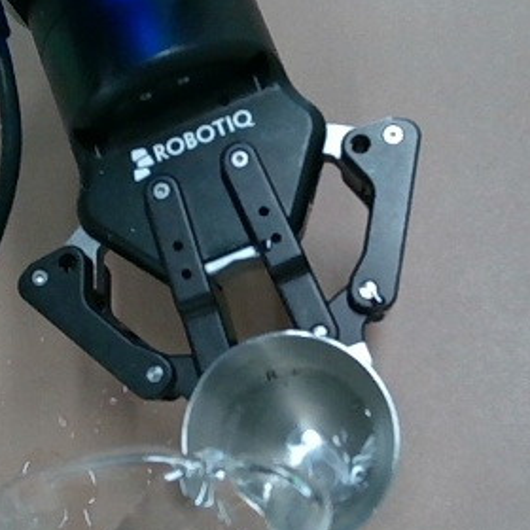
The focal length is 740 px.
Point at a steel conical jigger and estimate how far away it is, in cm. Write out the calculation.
Pixel: (290, 398)
Edge pixels: (213, 366), (388, 480)
Size in pixels = sqrt((388 - 213)^2 + (480 - 366)^2) = 209 px
True size ≈ 4.6 cm
Distance = focal length * true size / size in pixels = 740 * 4.6 / 209 = 16.3 cm
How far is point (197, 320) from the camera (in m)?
0.208
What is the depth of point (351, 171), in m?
0.223
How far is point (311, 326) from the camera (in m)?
0.204
